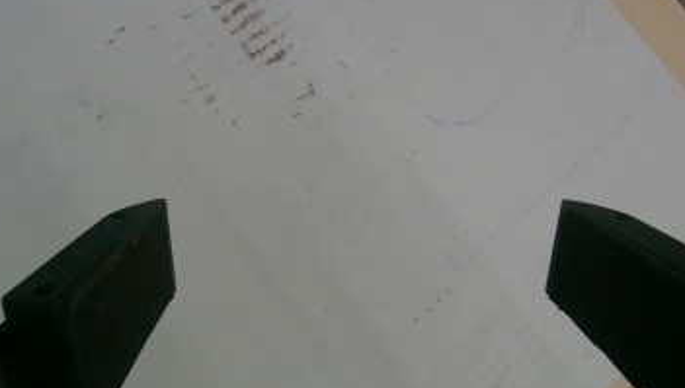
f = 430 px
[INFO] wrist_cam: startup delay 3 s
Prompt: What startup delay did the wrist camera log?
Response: 3 s

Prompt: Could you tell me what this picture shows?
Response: Two dark gripper fingers reach in over a whitish surface with brown smudges and faint blue lines, with nothing held between them.

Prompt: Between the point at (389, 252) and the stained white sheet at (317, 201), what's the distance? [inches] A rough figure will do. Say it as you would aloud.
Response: two inches

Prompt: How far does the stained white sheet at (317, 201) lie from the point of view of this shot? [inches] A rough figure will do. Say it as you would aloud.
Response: eleven inches

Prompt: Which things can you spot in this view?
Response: Two dark gripper fingers, a marked whitish surface and a bit of light tan material at the edges.

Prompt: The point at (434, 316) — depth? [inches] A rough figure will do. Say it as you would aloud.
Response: eleven inches

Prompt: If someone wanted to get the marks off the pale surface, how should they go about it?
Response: Wipe it gently with a damp cloth.

